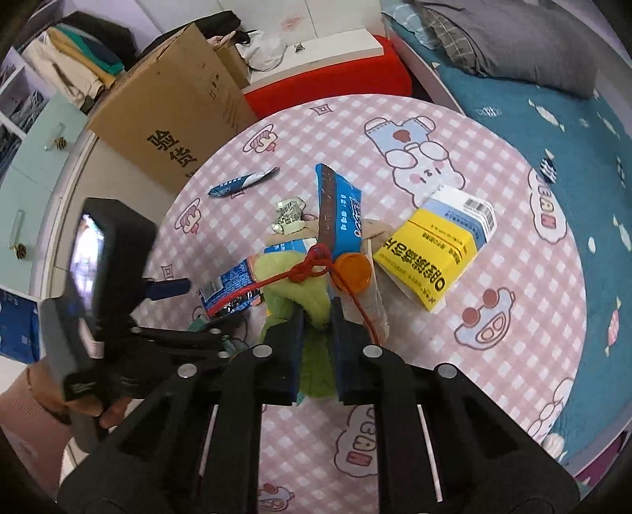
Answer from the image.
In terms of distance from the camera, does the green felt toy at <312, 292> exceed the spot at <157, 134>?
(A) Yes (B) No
(B) No

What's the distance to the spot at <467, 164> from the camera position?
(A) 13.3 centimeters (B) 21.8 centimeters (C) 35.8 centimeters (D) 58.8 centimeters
(B) 21.8 centimeters

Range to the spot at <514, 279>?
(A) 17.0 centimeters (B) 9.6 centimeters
(A) 17.0 centimeters

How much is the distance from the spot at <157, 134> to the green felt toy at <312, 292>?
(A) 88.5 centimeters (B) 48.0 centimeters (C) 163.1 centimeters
(A) 88.5 centimeters

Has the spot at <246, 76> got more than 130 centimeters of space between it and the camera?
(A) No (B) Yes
(A) No

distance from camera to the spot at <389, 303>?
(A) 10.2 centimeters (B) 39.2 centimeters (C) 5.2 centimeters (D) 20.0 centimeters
(D) 20.0 centimeters

